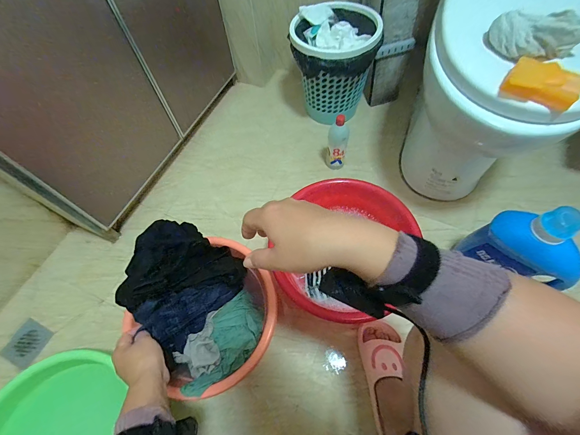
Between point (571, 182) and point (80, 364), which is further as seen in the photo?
point (571, 182)

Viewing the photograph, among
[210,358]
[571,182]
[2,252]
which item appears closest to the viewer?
[210,358]

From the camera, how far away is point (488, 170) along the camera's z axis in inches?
30.38

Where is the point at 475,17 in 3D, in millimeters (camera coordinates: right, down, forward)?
(447, -482, 669)

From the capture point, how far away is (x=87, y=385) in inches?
24.37

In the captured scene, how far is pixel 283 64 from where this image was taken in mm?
1065

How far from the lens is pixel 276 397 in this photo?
2.130ft

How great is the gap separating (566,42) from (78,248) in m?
1.216

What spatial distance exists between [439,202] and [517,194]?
22.4 cm

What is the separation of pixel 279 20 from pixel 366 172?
60.8cm

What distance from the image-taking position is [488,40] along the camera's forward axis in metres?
0.512

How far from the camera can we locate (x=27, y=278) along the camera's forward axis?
2.566 feet

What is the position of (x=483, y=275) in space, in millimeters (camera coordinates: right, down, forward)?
(157, 47, 226)

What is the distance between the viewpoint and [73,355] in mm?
608

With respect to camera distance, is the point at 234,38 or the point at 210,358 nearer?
the point at 210,358

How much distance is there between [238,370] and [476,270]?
509mm

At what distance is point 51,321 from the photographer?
73.6 centimetres

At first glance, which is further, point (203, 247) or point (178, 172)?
point (178, 172)

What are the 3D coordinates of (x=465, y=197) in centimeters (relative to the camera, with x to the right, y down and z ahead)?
(53.2, -6.2, 84.4)

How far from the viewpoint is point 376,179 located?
2.920ft

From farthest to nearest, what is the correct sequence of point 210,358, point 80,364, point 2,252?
point 2,252 > point 80,364 > point 210,358

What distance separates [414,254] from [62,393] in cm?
77.6

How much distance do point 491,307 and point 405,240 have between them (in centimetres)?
7.9
